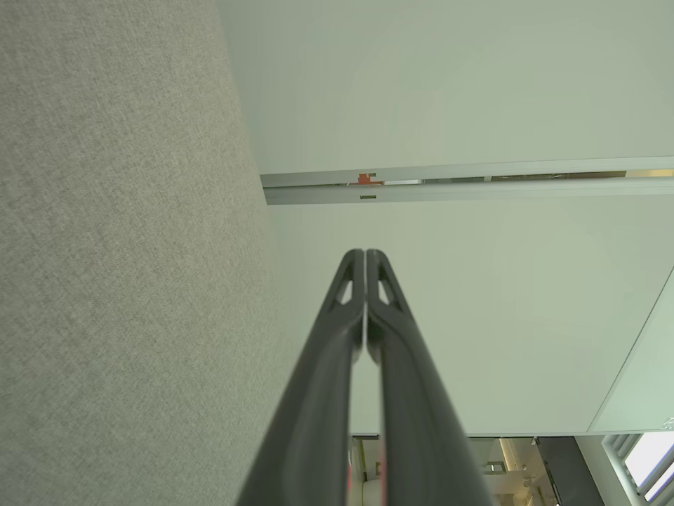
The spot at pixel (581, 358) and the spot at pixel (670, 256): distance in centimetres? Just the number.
38.0
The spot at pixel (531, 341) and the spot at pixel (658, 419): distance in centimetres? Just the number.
68.0
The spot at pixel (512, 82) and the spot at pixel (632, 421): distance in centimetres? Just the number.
127.5
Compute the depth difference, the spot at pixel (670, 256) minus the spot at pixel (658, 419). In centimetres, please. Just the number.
-35.7
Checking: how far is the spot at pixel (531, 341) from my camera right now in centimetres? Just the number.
95.0
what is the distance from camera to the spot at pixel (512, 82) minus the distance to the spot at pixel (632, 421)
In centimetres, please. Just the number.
-53.8
